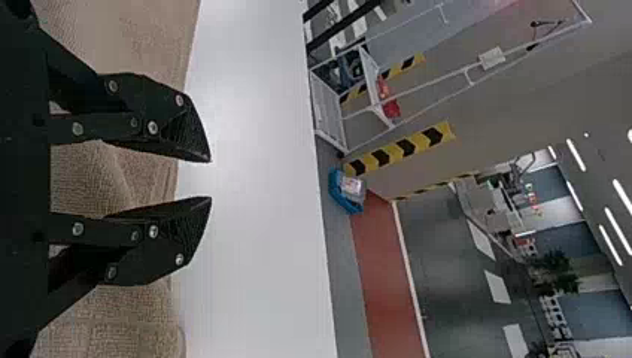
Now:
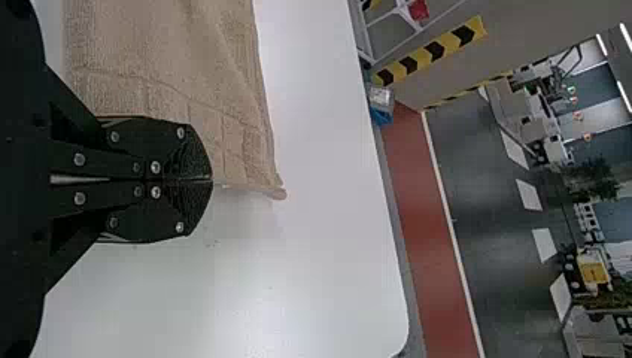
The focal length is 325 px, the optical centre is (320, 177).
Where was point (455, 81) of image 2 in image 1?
[425, 175]
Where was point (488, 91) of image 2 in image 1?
[455, 184]
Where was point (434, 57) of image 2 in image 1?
[405, 153]
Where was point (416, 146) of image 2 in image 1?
[386, 237]
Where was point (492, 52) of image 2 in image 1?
[459, 153]
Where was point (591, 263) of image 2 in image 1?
out of view
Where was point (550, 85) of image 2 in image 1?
[510, 180]
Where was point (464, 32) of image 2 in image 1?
[433, 133]
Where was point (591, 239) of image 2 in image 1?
[559, 336]
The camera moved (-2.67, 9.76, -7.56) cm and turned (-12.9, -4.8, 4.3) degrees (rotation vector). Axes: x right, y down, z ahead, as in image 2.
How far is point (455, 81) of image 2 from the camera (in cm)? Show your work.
Same point in image 1: (425, 175)
Lens distortion: small
Corrected for the turn = (425, 175) rotated by (12.9, 4.8, -4.3) degrees = (457, 90)
Disparity in y = 90 - 81 = 9 px, too small to triangulate
Depth by eye ≈ 247.6 cm
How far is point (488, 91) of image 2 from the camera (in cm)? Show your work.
Same point in image 1: (455, 184)
Lens distortion: small
Corrected for the turn = (455, 184) rotated by (12.9, 4.8, -4.3) degrees = (489, 97)
Disparity in y = 97 - 91 = 6 px, too small to triangulate
Depth by eye ≈ 615.7 cm
